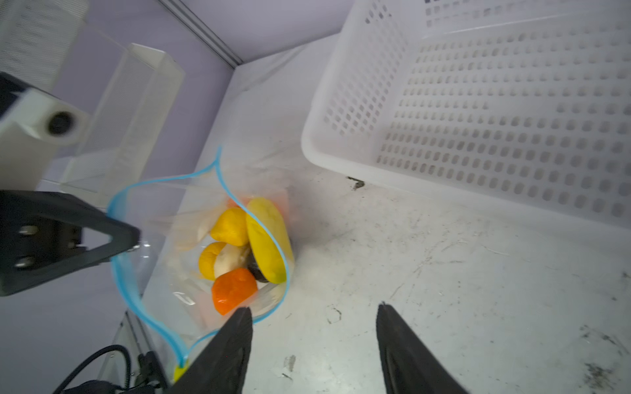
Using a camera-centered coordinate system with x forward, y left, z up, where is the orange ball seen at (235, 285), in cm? 28.1, 9.7, -11.3
